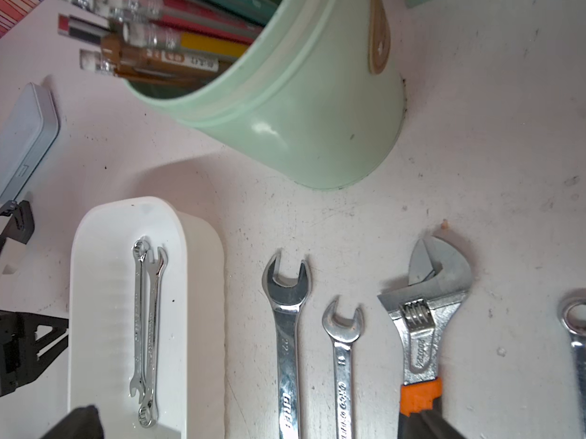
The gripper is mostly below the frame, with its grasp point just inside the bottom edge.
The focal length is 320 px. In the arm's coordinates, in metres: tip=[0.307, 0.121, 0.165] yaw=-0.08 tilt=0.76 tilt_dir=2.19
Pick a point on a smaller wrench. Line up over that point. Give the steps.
Smaller wrench: at (138, 382)
Spot straight below the gripper: (375, 344)
Gap right in the image ≈ -0.257 m
Gap up in the image ≈ -0.066 m
Image right, in the arm's axes = (cos(yaw), sin(yaw)) = (cos(-0.08), sin(-0.08)) = (0.997, -0.080)
Image up, in the arm's axes = (-sin(yaw), cos(yaw)) = (0.080, 0.997)
Move = gap right × image right + gap up × image up = -0.257 × (0.997, -0.080) + (-0.066) × (0.080, 0.997) = (-0.262, -0.045) m
Target = tip + move = (0.307, 0.121) + (-0.262, -0.045) = (0.045, 0.076) m
Length of the move = √((-0.262)² + (-0.045)²) = 0.266 m
Lined up to begin with (within 0.02 m)? 0.266 ≥ 0.02, so no
